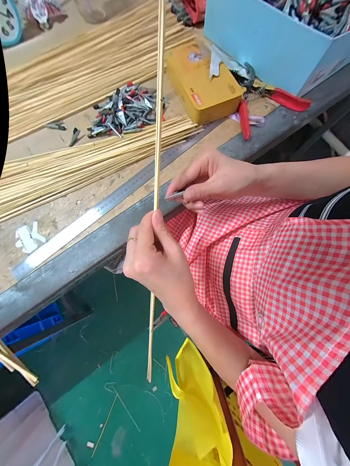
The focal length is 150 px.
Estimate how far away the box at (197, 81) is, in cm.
34.3
